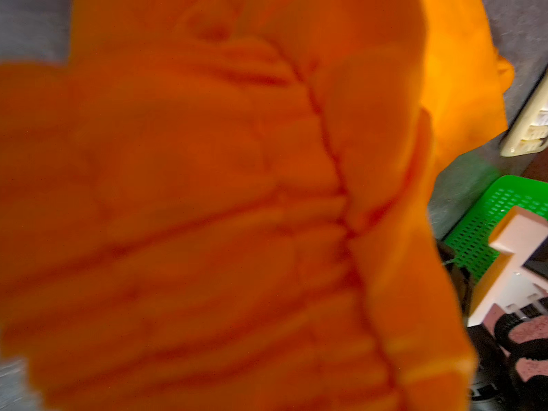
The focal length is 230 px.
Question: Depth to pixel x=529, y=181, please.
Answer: roughly 356 millimetres

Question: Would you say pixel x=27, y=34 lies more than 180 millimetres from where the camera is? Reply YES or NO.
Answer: NO

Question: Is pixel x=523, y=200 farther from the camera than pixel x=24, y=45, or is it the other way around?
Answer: pixel x=523, y=200

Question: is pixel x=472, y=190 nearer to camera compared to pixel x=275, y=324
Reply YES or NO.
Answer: NO

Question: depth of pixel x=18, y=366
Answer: roughly 150 millimetres

